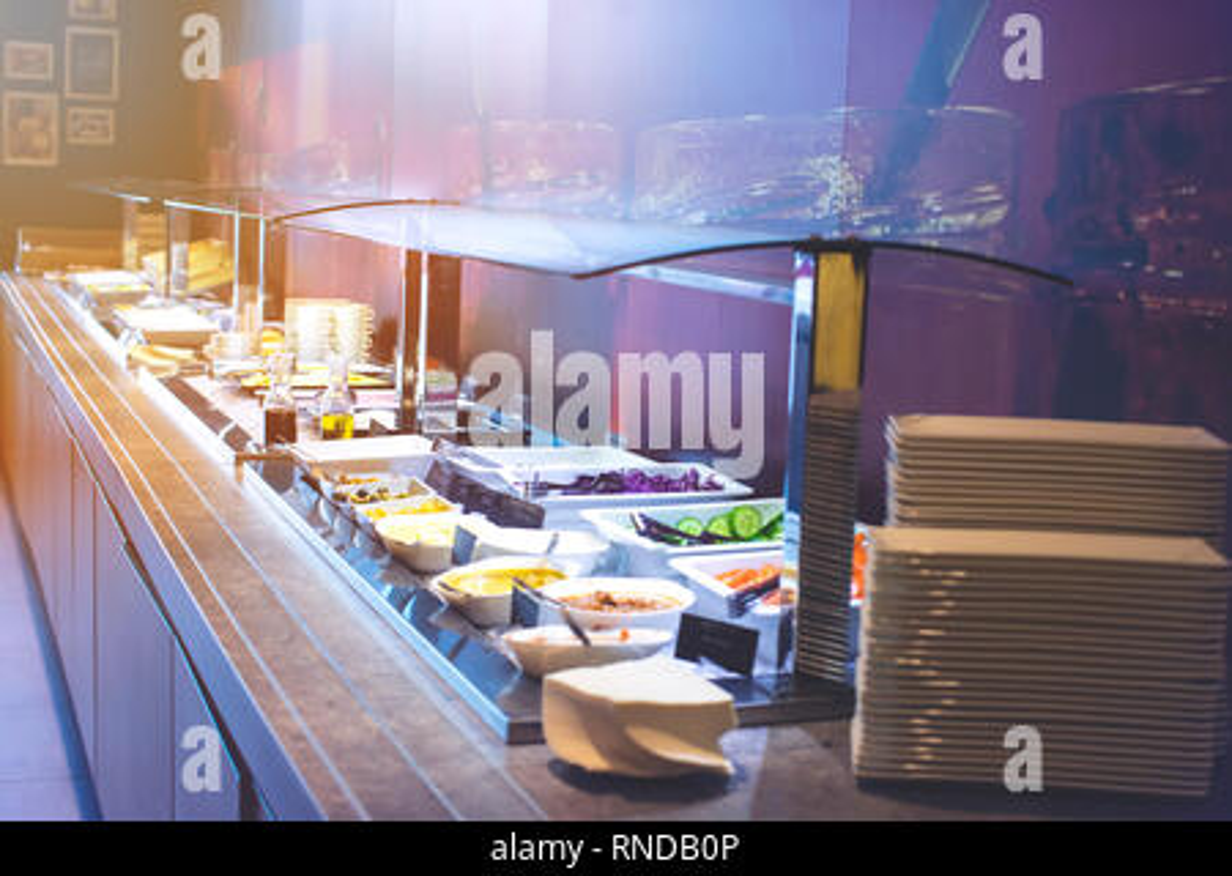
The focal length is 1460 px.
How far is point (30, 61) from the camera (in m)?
8.023
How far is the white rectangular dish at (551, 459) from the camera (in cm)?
268.4
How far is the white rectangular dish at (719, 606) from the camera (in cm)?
177.5
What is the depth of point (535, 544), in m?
1.990
